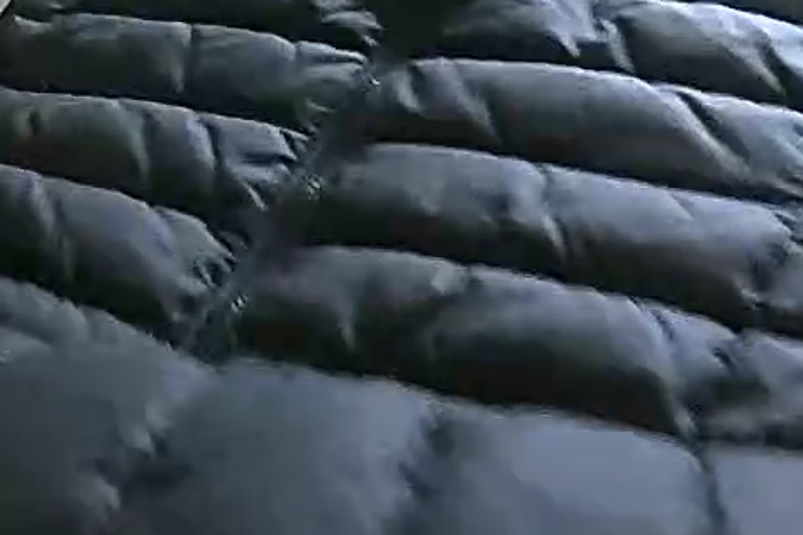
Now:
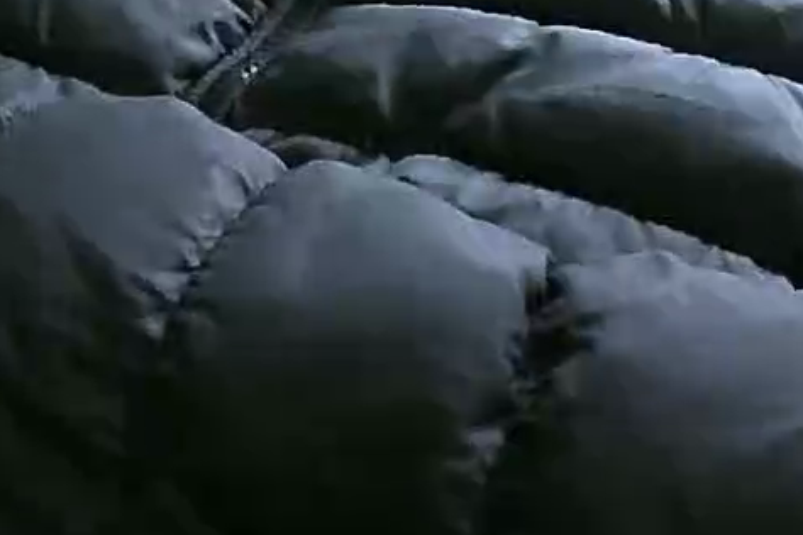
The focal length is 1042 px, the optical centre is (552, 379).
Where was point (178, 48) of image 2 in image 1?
[178, 285]
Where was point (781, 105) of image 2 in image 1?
[646, 325]
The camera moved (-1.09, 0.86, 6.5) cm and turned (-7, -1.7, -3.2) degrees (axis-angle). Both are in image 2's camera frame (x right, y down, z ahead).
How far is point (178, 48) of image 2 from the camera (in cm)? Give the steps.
In image 1: (178, 285)
Lens distortion: too large to triangulate
Depth by eye ≈ 21.9 cm
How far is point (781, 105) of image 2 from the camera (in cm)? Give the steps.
In image 1: (646, 325)
Lens distortion: too large to triangulate
Depth by eye ≈ 18.7 cm
